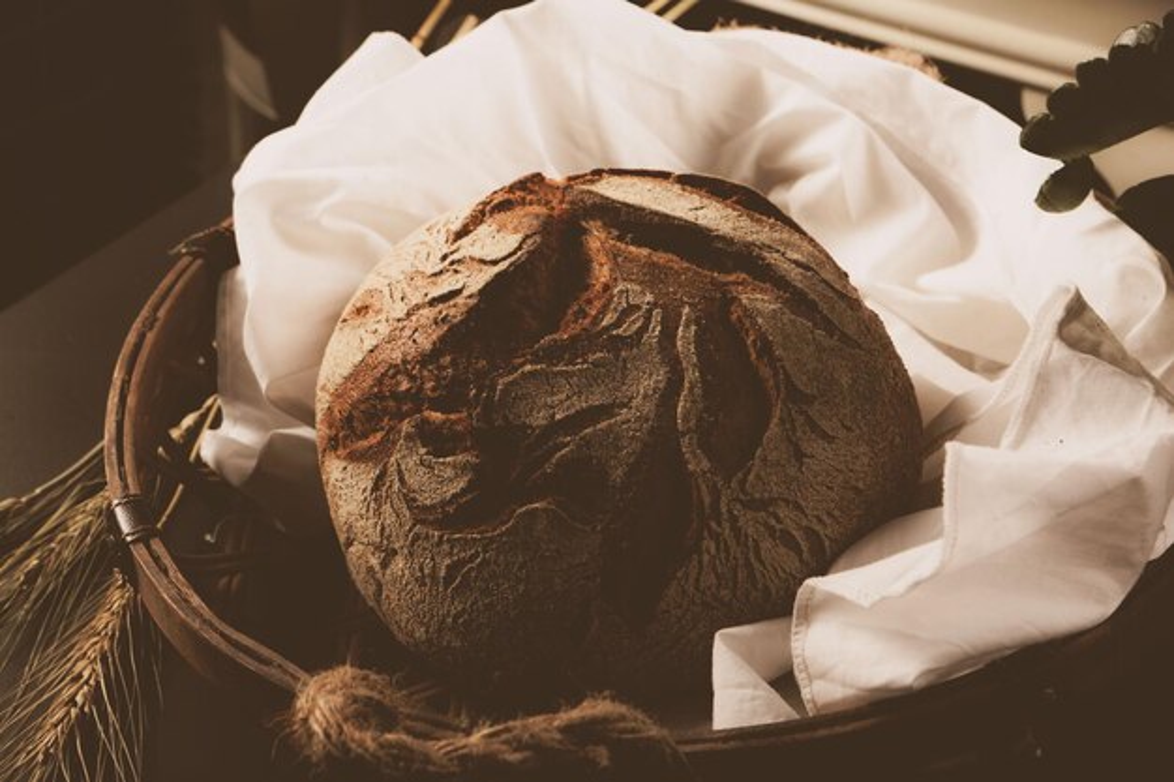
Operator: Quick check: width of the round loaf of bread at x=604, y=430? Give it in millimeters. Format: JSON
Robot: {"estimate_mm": 235}
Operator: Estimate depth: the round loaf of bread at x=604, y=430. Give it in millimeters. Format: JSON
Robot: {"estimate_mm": 775}
